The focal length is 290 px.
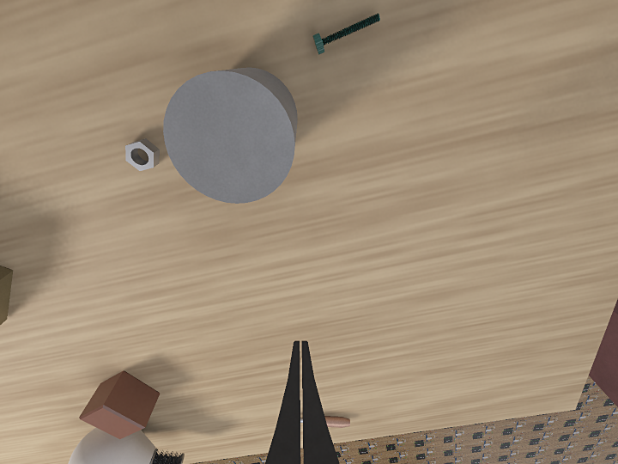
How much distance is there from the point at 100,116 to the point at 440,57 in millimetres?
157

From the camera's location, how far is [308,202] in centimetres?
16.2

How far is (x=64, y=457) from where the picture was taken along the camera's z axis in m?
0.300

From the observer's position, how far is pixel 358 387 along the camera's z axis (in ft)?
0.815

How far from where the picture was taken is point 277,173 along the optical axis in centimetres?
10.1

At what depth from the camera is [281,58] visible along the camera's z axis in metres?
0.128

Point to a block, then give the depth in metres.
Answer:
[120,406], 0.216 metres

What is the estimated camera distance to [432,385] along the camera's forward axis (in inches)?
9.77

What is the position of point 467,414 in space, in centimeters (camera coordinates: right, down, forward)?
(14.6, 16.8, 27.2)

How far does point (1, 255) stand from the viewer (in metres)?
0.176

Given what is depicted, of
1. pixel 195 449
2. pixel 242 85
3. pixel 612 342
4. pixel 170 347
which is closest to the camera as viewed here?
pixel 242 85

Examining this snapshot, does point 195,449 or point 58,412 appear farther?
point 195,449

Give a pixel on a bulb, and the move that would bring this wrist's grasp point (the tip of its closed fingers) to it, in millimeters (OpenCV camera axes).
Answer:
(120,450), offset (-146, 129, 123)

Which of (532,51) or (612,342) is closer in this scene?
(532,51)

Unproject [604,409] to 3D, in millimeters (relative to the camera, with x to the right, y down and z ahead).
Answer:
(1542, 924, 1535)

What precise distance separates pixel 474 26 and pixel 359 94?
5.3 cm

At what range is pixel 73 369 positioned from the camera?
0.754 feet

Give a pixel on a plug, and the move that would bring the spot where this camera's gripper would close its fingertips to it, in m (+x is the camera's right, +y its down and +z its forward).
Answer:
[336,421], offset (0.027, 0.125, 0.152)

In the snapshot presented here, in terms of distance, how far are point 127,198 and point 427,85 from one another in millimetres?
161

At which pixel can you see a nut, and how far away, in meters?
(136, 157), 0.145 meters

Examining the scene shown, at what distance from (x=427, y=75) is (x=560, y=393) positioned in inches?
11.71

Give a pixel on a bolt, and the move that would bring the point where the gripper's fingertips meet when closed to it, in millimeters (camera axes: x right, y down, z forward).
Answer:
(343, 33), offset (17, -125, 9)

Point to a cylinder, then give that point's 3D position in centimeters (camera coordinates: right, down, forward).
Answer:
[232,133], at (-2.4, -3.1, 9.4)
